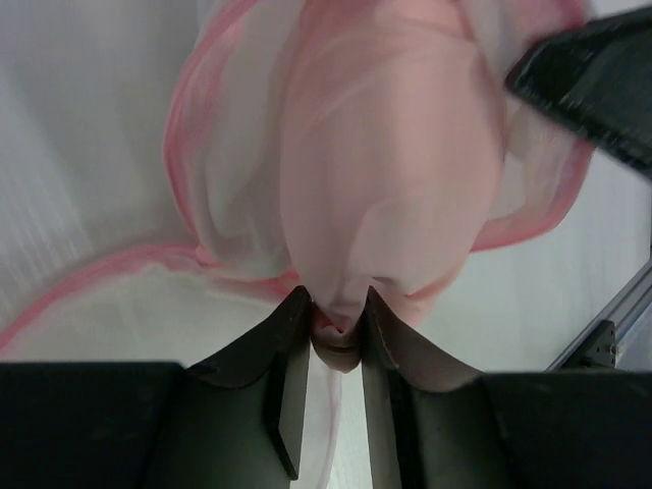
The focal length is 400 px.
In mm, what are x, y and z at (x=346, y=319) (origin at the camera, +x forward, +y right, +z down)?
(129, 5, 24)

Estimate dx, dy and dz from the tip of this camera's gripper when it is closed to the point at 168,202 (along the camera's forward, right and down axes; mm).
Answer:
(11, -67, -37)

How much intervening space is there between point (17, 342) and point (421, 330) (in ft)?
0.715

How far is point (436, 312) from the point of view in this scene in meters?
0.278

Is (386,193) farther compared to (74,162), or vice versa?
(74,162)

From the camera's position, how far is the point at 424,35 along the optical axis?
98 mm

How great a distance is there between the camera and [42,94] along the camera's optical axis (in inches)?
5.20

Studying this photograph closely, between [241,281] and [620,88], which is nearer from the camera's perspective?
[620,88]

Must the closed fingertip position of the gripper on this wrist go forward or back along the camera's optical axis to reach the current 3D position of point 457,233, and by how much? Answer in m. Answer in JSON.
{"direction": "back", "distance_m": 0.027}

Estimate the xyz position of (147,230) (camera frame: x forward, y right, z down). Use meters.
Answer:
(0.157, -0.073, -0.006)

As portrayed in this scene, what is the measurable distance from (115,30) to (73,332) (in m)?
0.112

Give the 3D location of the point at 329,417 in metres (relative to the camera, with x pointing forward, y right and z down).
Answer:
(0.228, -0.001, 0.099)

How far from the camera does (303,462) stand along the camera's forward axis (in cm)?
22.0

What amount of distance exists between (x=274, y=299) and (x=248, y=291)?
0.045 feet

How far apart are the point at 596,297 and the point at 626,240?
3.99 inches

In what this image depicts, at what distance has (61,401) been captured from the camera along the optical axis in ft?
0.106

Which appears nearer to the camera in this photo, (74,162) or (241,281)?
(74,162)

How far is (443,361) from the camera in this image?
0.260ft

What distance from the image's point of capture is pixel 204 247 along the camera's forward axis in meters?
0.161

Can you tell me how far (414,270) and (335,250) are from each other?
0.026 meters

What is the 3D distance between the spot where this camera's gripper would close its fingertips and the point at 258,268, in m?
0.035

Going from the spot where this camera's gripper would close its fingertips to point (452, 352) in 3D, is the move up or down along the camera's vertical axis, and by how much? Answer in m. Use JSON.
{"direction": "down", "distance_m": 0.062}

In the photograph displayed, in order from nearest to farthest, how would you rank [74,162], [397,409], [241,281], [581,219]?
1. [397,409]
2. [74,162]
3. [241,281]
4. [581,219]

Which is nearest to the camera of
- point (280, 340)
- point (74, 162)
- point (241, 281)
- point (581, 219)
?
point (280, 340)

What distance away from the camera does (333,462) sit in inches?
9.24

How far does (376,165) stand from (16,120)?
0.119m

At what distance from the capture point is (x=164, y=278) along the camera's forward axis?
0.163 meters
